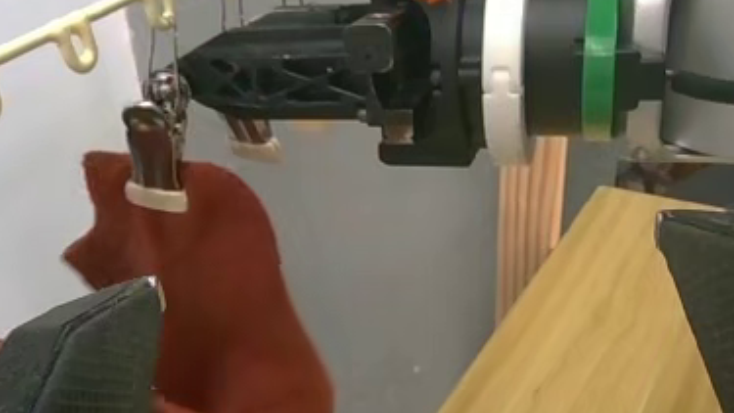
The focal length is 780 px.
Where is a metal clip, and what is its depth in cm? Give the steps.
Location: (153, 120)
Edges: (153, 208), (156, 71)
Apparent size = √((156 − 153)² + (208 − 71)²) = 137 px
Real size ≈ 4.4 cm
Depth = focal length × real size ÷ apparent size = 780 × 4.4 ÷ 137 = 25.1 cm
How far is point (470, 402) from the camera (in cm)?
45.1
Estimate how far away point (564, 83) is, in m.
0.215
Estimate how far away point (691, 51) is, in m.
0.204
